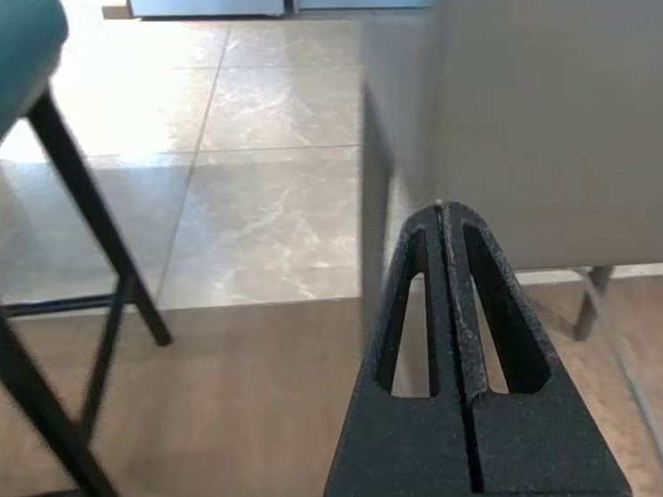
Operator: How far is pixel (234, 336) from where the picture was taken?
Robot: 105.3 cm
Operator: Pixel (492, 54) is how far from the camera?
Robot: 28.0 cm
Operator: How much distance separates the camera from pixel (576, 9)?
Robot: 26.6 cm
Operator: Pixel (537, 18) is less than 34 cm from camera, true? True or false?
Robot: True
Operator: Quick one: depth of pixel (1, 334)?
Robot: 55.8 cm
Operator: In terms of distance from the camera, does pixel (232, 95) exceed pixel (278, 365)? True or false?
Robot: True
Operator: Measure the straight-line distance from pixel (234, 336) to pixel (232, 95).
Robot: 102.7 cm
